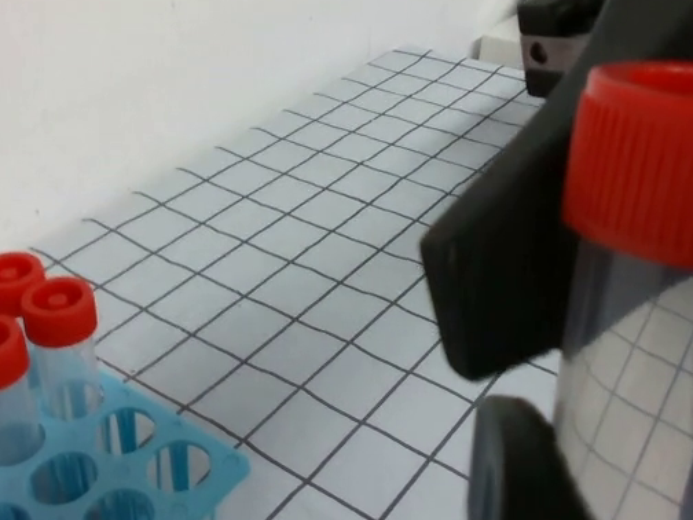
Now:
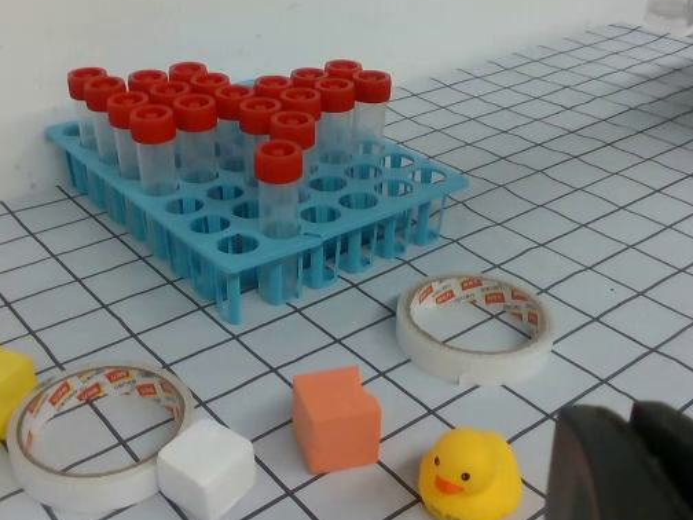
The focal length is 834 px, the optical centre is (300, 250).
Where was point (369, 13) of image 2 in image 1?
[75, 103]
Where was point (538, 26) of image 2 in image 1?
[312, 72]
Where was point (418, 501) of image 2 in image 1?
out of view
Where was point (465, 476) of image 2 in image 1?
out of view
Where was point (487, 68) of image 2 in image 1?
[254, 140]
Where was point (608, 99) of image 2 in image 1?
[415, 180]
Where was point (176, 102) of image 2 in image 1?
out of view
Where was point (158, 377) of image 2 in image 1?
out of view
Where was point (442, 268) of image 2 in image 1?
out of view
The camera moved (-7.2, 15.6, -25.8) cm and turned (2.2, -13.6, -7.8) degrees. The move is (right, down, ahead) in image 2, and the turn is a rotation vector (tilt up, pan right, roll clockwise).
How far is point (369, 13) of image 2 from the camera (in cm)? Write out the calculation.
In image 1: (75, 103)
Lens distortion: small
Without the rotation = (75, 103) rotated by (-2.2, 13.6, 7.8) degrees = (297, 125)
Shift in y = 125 - 13 = 112 px
Pixels from centre = 125 - 250 = -125 px
Depth = (focal length * move down - pixels from centre * move ahead) / shift = (834 * 15.6 - (-125) * (-25.8)) / 112 = (13010.4 - 3225) / 112 = 9785.4 / 112 = 87.4 cm
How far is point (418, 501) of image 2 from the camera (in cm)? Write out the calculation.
In image 1: out of view, so can't triangulate
Depth by eye ≈ 40.3 cm
